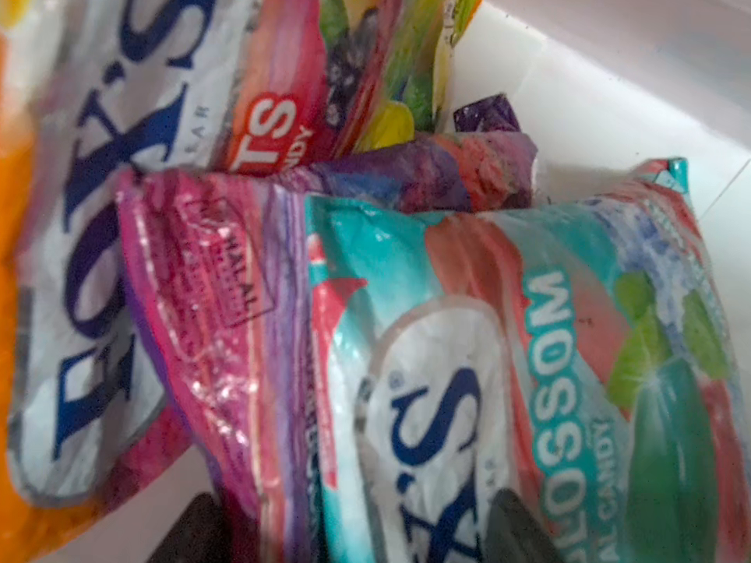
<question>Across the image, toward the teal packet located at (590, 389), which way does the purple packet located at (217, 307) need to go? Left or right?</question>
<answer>right</answer>
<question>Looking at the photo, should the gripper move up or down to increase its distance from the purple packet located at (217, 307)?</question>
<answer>down</answer>
